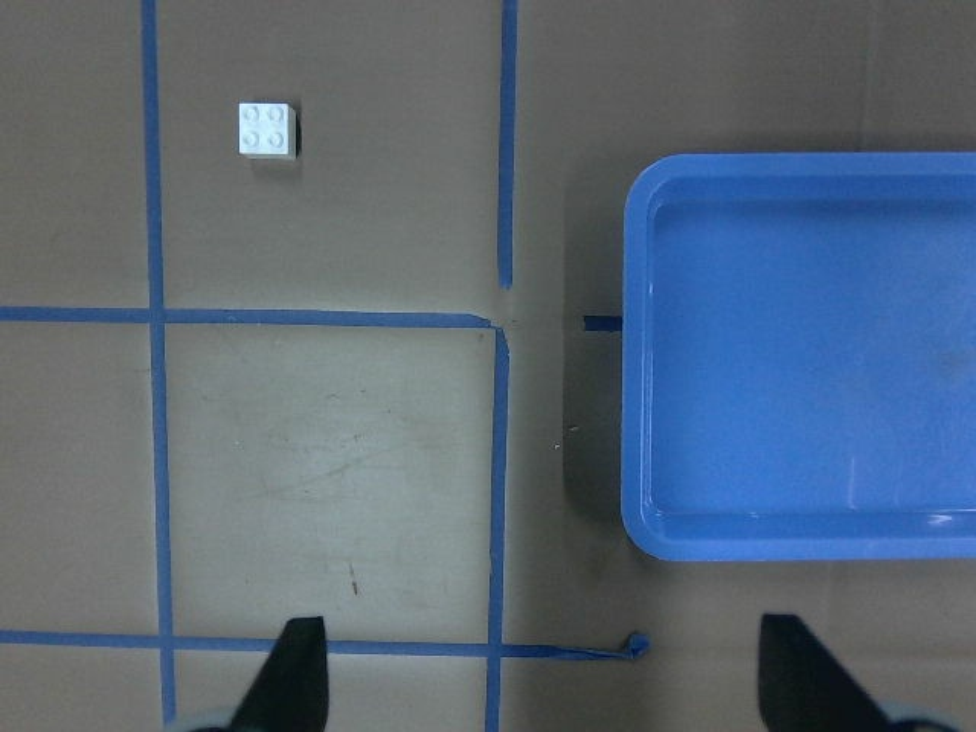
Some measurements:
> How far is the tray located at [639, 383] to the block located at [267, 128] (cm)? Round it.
30 centimeters
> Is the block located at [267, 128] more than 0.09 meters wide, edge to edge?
no
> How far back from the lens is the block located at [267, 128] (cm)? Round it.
47 centimeters
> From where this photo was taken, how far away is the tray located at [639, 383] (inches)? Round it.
18 inches
